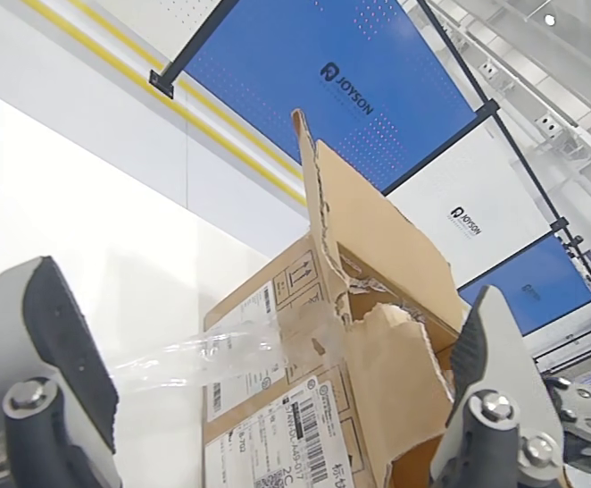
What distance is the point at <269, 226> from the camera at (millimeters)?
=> Approximately 2105 millimeters
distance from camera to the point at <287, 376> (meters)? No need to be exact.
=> Approximately 0.32 meters
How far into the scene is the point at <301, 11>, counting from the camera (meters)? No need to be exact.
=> Approximately 1.99 meters
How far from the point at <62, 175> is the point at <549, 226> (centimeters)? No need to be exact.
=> Approximately 357 centimeters
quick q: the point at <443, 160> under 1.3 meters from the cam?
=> No
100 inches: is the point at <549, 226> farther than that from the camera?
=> Yes
